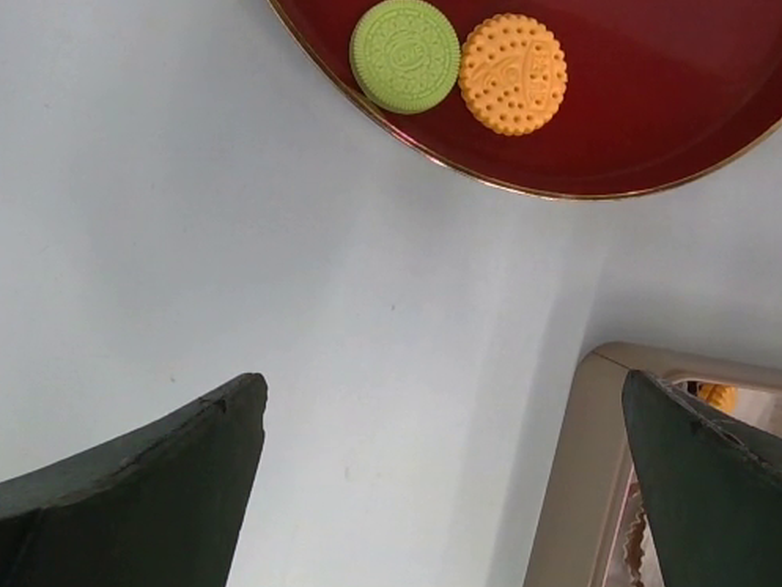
Comparing the plate and the green cookie seen at x=405, y=44, the smaller distance from the camera belongs to the green cookie.
The breadth of the orange cookie seen at x=513, y=71 is about 4.7 centimetres.
